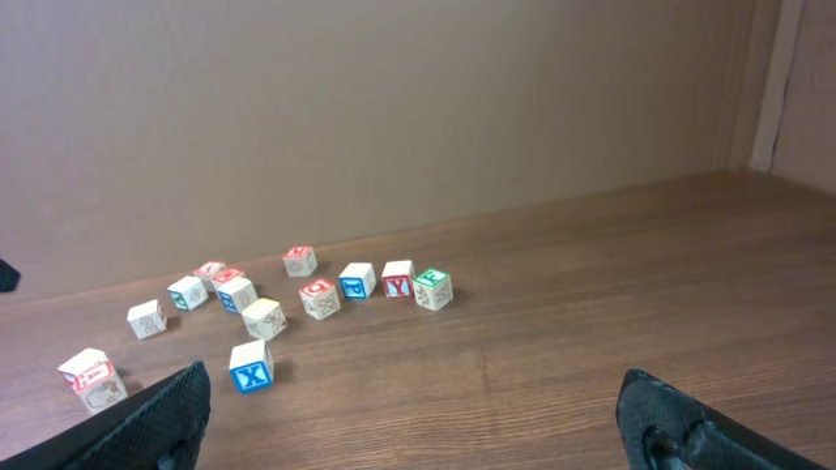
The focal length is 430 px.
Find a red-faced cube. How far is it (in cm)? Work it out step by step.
Position in the image: (399, 272)
Edges: (397, 261), (397, 297)
Span in pixels = 297 − 261 = 36 px
True span ≈ 3.9 cm
Depth = focal length × true span / span in pixels = 430 × 3.9 / 36 = 46.6 cm
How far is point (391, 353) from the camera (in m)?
0.39
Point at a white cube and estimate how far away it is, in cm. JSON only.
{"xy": [146, 317], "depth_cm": 47.9}
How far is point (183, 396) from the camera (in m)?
0.08
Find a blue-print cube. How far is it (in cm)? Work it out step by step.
Position in the image: (251, 360)
Edges: (245, 345), (258, 389)
Span in pixels = √((258 − 245)² + (389 − 345)²) = 46 px
True span ≈ 4.0 cm
Depth = focal length × true span / span in pixels = 430 × 4.0 / 46 = 37.4 cm
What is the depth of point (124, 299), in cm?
58.5
